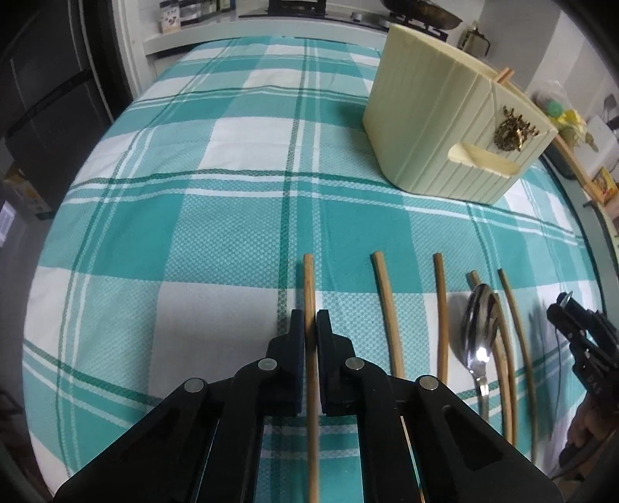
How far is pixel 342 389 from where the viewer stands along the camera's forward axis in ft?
0.236

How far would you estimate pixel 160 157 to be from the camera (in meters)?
0.180

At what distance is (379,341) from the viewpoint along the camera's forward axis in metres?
0.133

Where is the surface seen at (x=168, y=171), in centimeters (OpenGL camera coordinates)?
(-12.2, 7.4, -17.3)

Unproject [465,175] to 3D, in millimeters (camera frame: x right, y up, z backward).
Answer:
(136, 69, -165)

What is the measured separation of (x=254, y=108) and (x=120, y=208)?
17.3 cm

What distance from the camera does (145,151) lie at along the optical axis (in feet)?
0.599

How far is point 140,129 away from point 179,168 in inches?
4.47

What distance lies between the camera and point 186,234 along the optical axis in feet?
0.491

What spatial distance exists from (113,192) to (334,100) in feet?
0.868

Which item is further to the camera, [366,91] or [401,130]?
[366,91]

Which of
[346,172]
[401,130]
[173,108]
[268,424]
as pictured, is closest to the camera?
[268,424]

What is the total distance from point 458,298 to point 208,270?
0.176m

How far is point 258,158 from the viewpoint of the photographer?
18.7cm

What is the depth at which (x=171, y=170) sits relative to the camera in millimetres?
174

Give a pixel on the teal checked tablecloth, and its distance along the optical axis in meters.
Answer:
(232, 216), 0.159 meters

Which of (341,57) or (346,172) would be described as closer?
(346,172)

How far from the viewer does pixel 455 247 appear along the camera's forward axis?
0.170 metres
